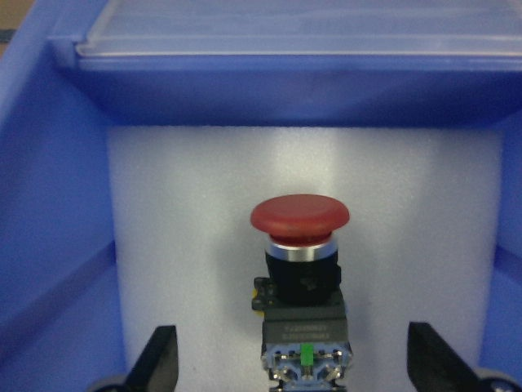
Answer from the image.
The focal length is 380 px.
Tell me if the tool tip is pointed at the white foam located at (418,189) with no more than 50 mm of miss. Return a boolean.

false

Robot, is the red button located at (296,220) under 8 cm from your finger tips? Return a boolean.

true

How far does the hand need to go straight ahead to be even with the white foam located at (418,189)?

The white foam located at (418,189): 0.022 m.

